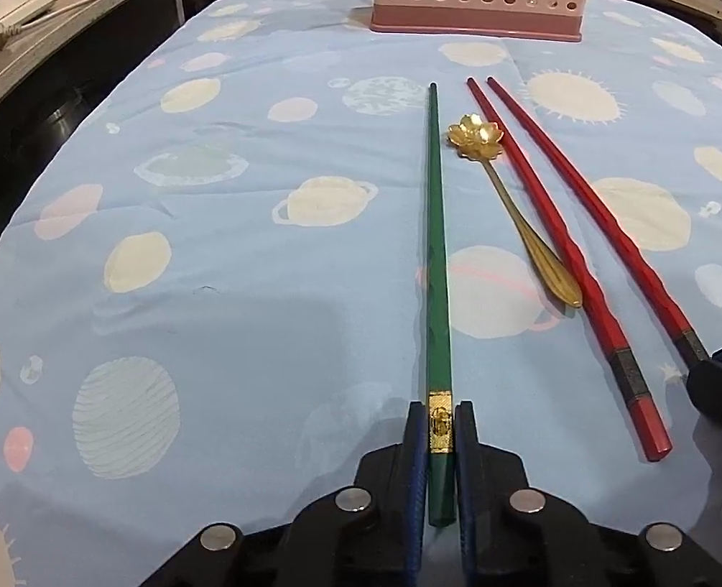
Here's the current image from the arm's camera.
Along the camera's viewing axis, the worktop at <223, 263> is 17.4 centimetres out.
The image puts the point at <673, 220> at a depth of 17.1 centimetres.
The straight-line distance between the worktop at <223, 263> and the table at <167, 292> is 2.7 centimetres.
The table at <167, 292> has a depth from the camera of 16.7 centimetres.
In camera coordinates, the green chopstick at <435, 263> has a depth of 16.3 centimetres.
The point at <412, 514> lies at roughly 7.2 centimetres from the camera.
